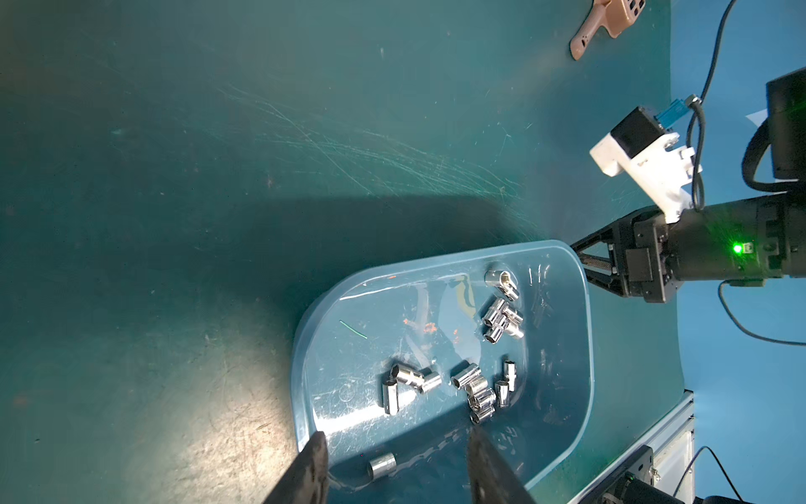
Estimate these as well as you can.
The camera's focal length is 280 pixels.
- Give the distance from the end effector fingertips to the slim socket at (390, 385). Report lengths in millimeters.
- 116 mm
- Give the distance from the end effector fingertips to the long chromed socket at (471, 371). Report lengths in millimeters.
- 172 mm
